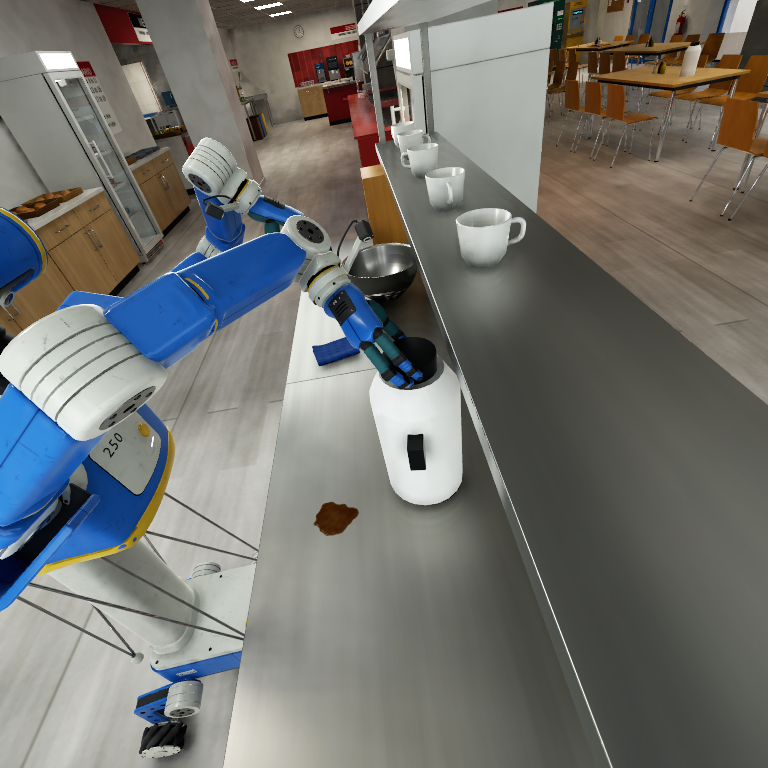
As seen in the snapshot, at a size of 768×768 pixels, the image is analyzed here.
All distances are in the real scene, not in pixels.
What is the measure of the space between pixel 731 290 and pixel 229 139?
258.62 inches

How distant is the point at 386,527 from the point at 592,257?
324.5 cm

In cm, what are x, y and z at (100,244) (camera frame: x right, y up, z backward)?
(-271.1, 133.4, -388.7)

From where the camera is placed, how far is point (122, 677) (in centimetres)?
141.9

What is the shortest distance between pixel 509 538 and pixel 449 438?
203 mm

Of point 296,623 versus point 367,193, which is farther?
point 367,193

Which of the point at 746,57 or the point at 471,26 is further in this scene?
the point at 746,57

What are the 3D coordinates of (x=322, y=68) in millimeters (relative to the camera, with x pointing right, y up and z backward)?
(-1924, 9870, -12716)

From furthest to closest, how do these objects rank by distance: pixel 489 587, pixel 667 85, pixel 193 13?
pixel 193 13 → pixel 667 85 → pixel 489 587

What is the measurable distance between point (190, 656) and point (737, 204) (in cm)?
493.5

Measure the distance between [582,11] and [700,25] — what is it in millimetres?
4585

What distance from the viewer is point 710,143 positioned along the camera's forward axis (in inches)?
188.13

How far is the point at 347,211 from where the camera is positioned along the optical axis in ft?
16.830

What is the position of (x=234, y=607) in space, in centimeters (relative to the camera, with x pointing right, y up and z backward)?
(-44.3, -66.2, -120.4)

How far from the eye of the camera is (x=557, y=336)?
48.5 cm

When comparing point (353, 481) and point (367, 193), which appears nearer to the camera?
point (353, 481)

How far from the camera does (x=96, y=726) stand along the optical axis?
131.9 cm

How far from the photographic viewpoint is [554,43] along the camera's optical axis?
12469mm

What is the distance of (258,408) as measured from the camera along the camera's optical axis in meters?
2.427

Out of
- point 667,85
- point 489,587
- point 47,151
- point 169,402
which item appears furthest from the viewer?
point 667,85

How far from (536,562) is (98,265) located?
4719mm

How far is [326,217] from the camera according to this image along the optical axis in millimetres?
5074

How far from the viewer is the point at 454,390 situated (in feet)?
1.991
